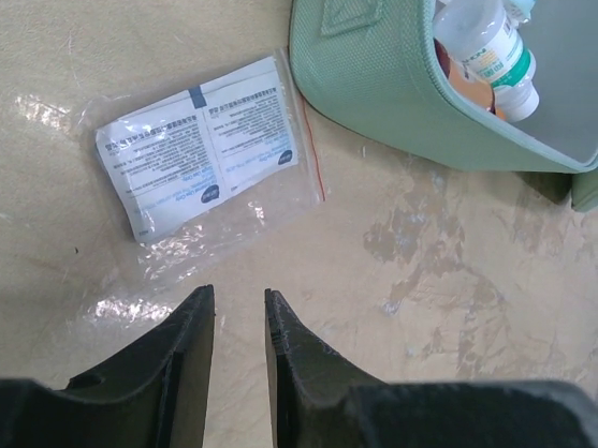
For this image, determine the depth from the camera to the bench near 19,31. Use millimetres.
It's roughly 150 mm from the lens.
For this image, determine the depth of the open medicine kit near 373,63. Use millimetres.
It's roughly 181 mm from the lens.
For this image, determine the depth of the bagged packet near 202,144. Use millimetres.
It's roughly 187 mm from the lens.
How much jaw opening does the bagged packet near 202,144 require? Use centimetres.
8.1 cm or so.
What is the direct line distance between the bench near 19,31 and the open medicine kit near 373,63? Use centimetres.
~14.0 cm
